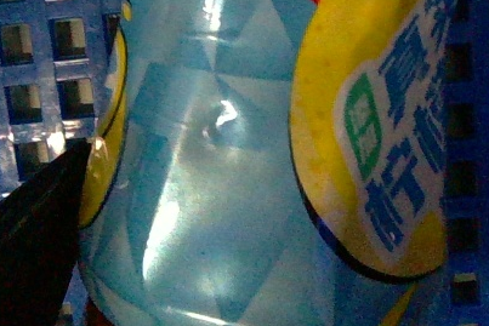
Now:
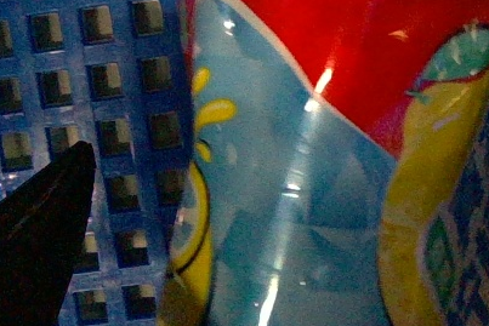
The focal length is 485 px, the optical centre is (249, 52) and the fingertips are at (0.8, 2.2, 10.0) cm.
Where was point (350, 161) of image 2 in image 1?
[263, 2]
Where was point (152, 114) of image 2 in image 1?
[108, 15]
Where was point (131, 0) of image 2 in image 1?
out of view
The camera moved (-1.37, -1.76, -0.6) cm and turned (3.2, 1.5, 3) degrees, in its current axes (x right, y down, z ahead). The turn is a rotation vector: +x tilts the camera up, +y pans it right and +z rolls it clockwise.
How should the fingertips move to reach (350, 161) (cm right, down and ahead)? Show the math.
Match in image 1: (263, 2)
Lens distortion: small
With the camera's turn undone = (263, 2) rotated by (-3.2, -1.5, -3) degrees = (248, 29)
Shift in y = 29 - 161 = -132 px
Pixels from centre = 29 - 52 = -23 px
Depth = (focal length · move down - pixels from centre · move ahead) / shift = (485 · (-1.76) - (-23) · (-0.6)) / (-132) = (-853.6 - 13.8) / (-132) = -867.4 / (-132) = 6.6 cm
Right of the camera = (x - centre x) · depth / focal length = (350 - 249) · 6.6 / 485 = 1.4 cm
Down from the camera = (y - centre y) · depth / focal length = (161 - 52) · 6.6 / 485 = 1.5 cm
From the fingertips = (right, down, depth) - fingertips = (1.4, 1.5, 6.6) - (0.8, 2.2, 10.0) = (0.6, -0.7, -3.4) cm
Between the fingers? no
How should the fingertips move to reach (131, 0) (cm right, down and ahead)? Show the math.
Match in image 1: out of view, so can't triangulate
Estimated depth ≈ 12.2 cm
Right of the camera = (x - centre x) · depth / focal length = (131 - 249) · 12.2 / 485 = -3.0 cm
Down from the camera = (y - centre y) · depth / focal length = (0 - 52) · 12.2 / 485 = -1.3 cm
From the fingertips = (right, down, depth) - fingertips = (-3.0, -1.3, 12.2) - (0.8, 2.2, 10.0) = (-3.8, -3.5, 2.2) cm
Between the fingers? no
